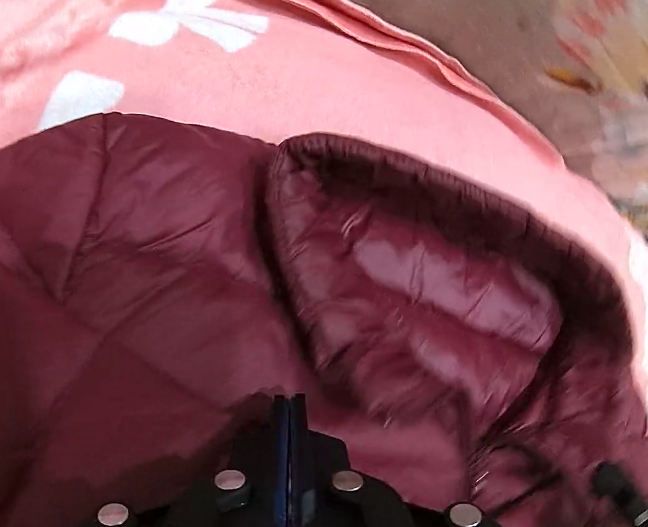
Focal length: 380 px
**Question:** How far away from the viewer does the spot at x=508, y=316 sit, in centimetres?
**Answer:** 20.4

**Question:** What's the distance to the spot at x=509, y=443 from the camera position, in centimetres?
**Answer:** 16.1

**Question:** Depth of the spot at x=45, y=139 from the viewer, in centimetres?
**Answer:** 12.3

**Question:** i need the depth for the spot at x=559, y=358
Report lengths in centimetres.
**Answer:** 20.2

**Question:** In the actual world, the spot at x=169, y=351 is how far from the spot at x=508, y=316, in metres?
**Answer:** 0.183

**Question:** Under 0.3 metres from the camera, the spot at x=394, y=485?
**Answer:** Yes

